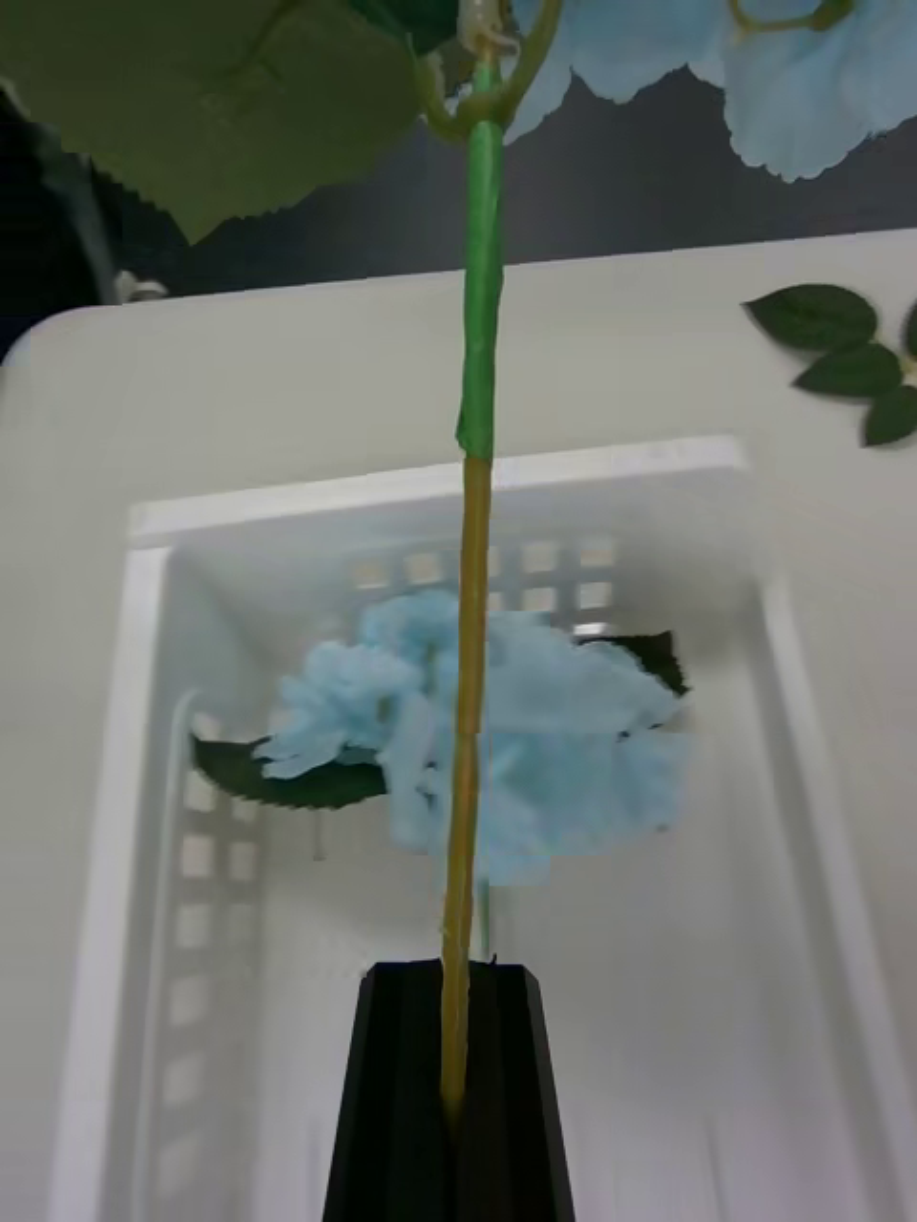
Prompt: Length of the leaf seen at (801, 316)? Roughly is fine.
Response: approx. 0.07 m

